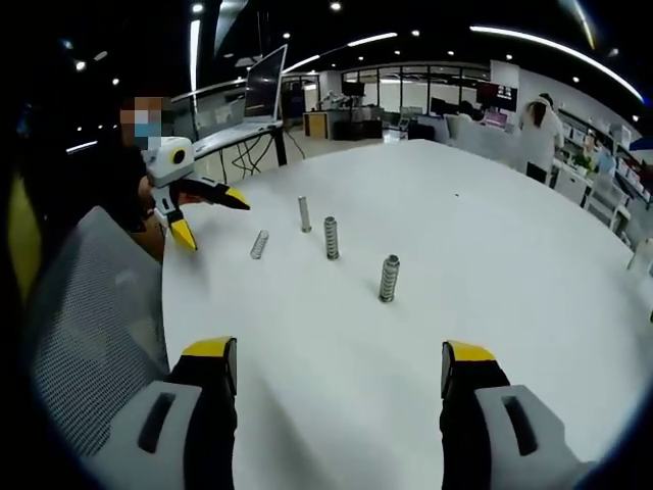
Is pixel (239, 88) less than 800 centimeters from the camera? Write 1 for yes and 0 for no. 1
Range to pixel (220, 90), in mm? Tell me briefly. Pixel (220, 90) has a depth from the camera of 4215 millimeters.
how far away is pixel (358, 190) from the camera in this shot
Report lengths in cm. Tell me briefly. In this image, the depth of pixel (358, 190) is roughly 45.6 centimeters.
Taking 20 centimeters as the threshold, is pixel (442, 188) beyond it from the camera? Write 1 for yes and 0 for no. 1
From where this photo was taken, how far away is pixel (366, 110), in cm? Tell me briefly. The camera is separated from pixel (366, 110) by 453.7 centimeters.
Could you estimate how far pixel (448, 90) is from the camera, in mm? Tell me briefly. Pixel (448, 90) appears at a camera distance of 3901 millimeters.
